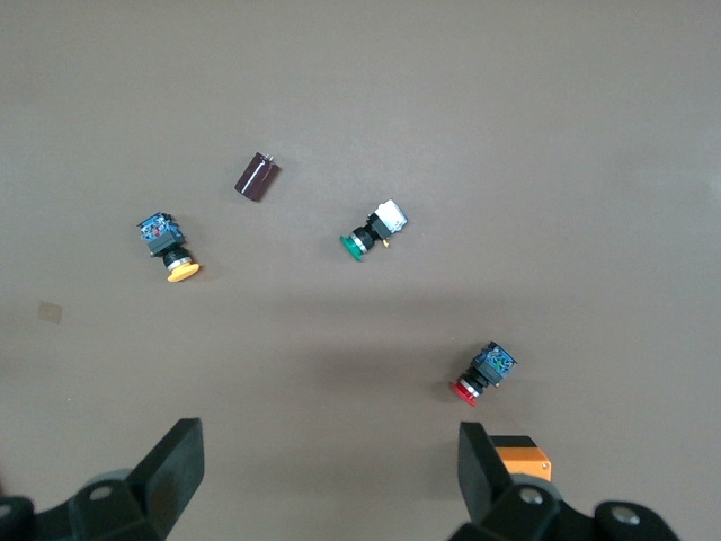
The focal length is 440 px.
Tell me the distance from the camera to the red button at (484, 375). Answer in cm. Round it. If something is missing from the image, reply null. 53 cm
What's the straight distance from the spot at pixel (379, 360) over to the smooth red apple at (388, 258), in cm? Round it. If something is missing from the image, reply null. null
Find out if the spot at pixel (87, 213) is farther than 30 cm from the camera Yep
